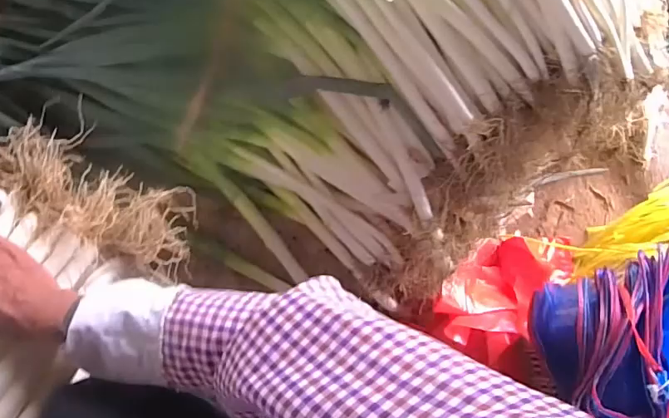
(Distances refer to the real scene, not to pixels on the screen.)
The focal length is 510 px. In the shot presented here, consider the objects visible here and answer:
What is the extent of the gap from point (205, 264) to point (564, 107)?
62.6cm

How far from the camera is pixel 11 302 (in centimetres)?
38.7

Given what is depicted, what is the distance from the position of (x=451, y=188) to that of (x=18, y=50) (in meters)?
0.810

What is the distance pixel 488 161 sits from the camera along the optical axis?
671mm

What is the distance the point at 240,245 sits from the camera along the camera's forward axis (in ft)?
2.863

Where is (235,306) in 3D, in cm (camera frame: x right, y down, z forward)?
(-6.8, 6.9, 34.9)

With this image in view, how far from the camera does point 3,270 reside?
403 millimetres

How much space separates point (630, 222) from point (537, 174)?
0.274 metres

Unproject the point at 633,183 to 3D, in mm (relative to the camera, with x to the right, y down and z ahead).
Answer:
(797, -38, 1193)

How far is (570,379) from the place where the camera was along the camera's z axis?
841mm

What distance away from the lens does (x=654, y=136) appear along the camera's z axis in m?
1.178

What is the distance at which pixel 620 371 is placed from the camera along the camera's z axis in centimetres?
67.8

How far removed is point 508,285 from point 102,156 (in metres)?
0.822

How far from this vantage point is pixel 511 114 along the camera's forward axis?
643 millimetres

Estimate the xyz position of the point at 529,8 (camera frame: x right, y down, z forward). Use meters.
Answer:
(0.276, -0.263, 0.628)

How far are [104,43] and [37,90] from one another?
0.220m

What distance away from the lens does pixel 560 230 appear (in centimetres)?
111.2
